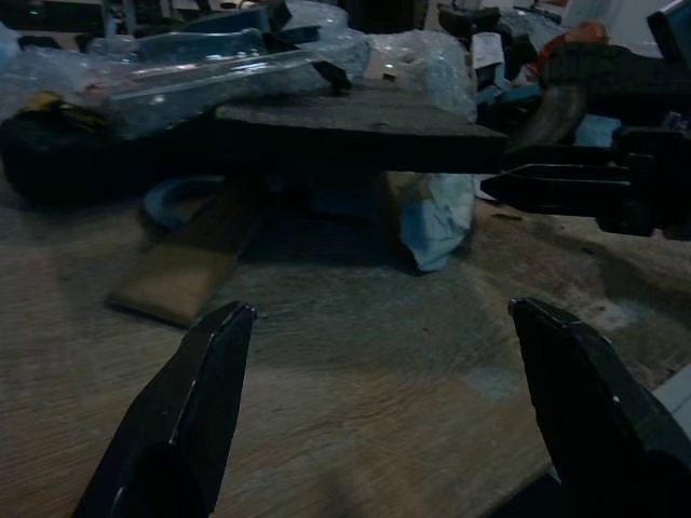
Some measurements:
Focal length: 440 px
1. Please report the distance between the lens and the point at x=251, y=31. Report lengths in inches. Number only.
11.7
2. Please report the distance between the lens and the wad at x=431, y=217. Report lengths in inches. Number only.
10.0
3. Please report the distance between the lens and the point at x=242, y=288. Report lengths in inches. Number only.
7.7
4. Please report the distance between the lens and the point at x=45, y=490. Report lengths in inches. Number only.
4.7
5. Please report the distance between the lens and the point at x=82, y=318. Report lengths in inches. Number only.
6.6
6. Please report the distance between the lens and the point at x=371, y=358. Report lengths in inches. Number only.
6.9
